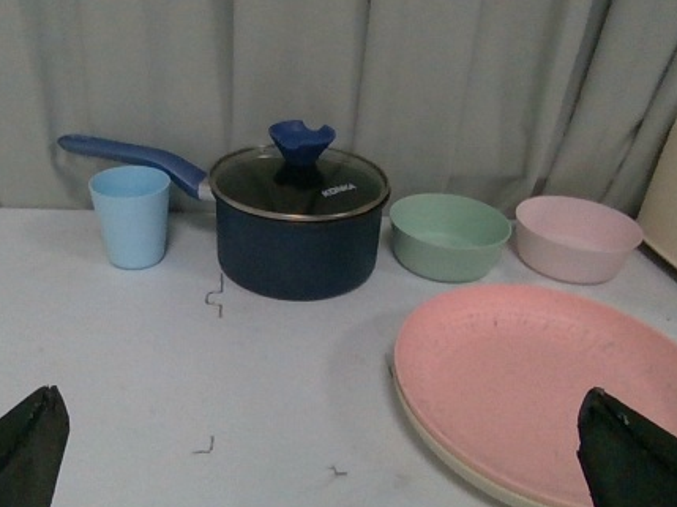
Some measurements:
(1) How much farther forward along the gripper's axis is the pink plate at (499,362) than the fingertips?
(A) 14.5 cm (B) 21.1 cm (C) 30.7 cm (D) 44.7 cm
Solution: C
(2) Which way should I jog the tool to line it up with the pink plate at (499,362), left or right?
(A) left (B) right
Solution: B
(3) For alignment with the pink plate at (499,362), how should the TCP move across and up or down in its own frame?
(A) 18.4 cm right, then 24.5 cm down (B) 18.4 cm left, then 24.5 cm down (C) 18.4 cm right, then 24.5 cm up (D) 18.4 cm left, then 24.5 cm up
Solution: A
